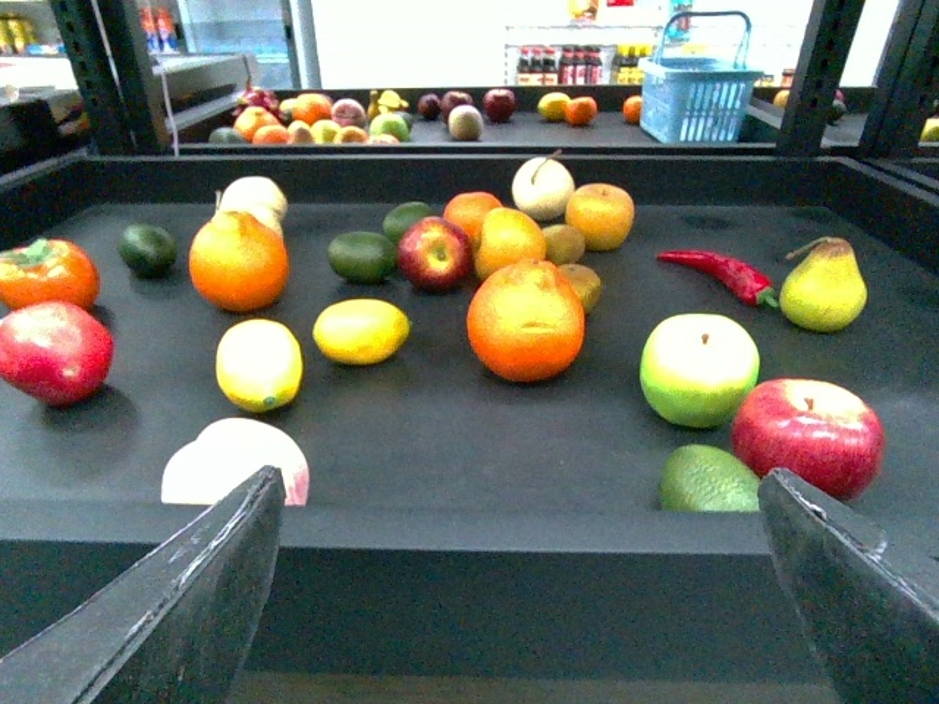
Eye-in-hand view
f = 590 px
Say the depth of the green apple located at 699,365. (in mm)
It's 408 millimeters away.

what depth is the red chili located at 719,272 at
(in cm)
The depth is 66.5 centimeters.

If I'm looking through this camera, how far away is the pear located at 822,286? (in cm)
About 55.0 centimeters from the camera.

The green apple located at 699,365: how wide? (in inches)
Something like 3.3 inches.

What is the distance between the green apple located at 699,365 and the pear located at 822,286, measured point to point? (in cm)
It's about 23.6 centimeters.

